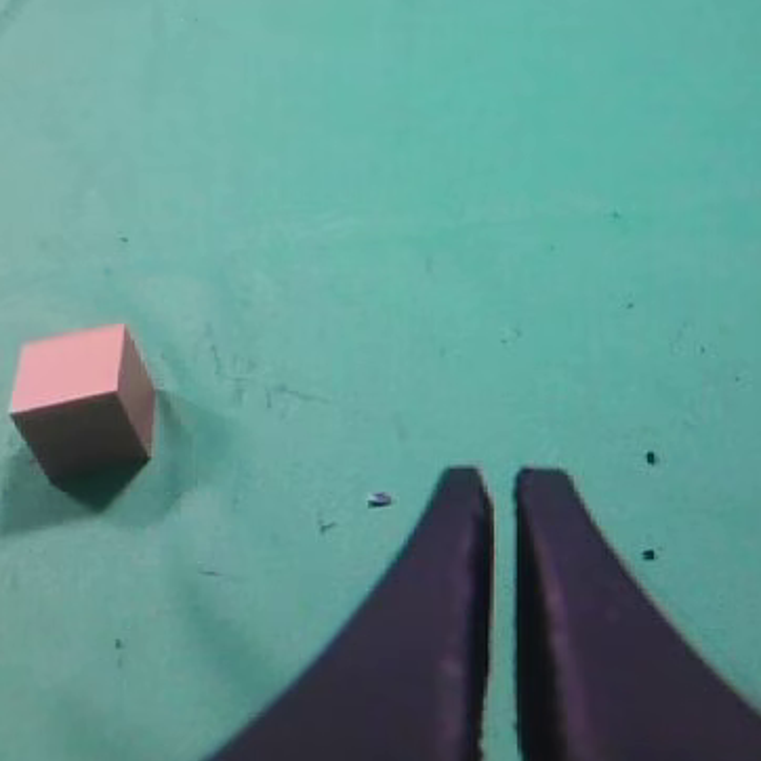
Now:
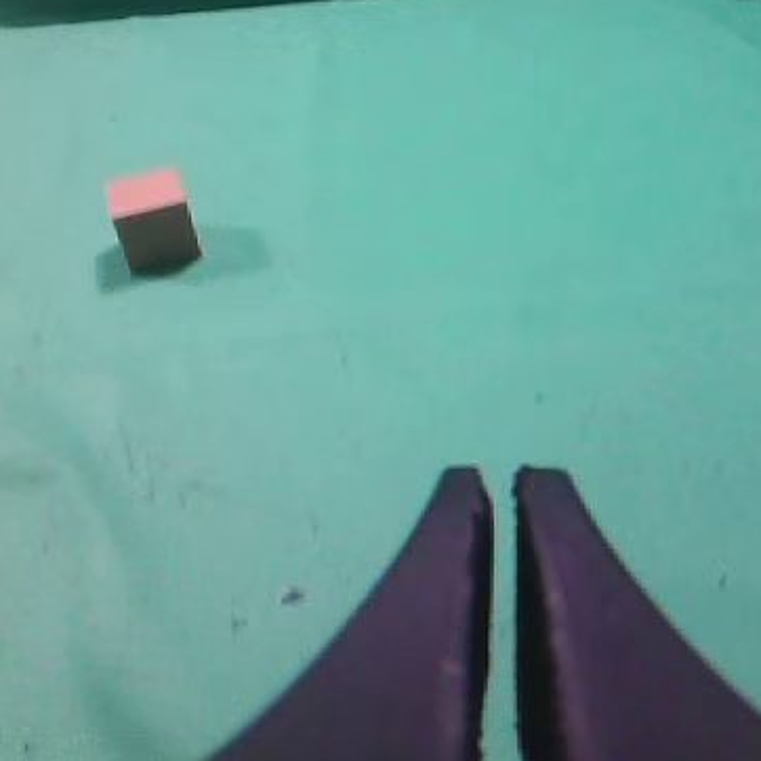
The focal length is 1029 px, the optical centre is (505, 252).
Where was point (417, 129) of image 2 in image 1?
[501, 32]
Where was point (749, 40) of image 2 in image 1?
out of view
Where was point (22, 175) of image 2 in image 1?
[106, 81]
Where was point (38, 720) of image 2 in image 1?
[131, 613]
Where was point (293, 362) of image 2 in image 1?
[376, 268]
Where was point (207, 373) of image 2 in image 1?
[290, 278]
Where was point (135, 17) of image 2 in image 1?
out of view
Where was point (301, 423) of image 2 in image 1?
[386, 329]
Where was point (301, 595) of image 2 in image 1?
[387, 502]
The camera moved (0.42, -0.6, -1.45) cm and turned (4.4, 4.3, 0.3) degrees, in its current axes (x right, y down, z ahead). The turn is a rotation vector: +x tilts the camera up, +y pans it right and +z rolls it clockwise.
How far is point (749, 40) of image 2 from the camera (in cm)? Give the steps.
Same point in image 1: out of view, so can't triangulate
Estimated depth ≈ 57.0 cm
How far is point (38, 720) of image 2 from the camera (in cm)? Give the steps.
Same point in image 1: (131, 613)
Lens distortion: small
With the camera's turn undone = (131, 613) rotated by (-4.4, -4.3, -0.3) degrees = (30, 720)
Parallax in x = 30 - 38 = -8 px, too small to triangulate
Estimated depth ≈ 26.9 cm
